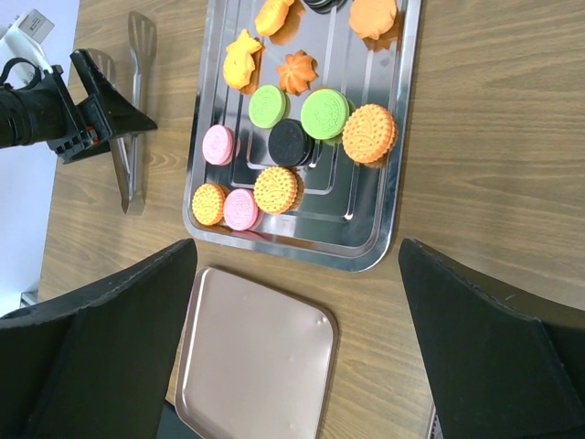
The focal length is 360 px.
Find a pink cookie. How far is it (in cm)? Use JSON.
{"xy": [218, 139], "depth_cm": 40.5}
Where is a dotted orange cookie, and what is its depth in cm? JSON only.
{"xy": [275, 187], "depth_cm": 34.9}
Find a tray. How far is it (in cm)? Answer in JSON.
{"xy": [342, 223], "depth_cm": 32.0}
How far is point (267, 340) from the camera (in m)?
0.358
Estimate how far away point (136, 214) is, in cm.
50.1
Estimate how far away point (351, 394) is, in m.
0.305
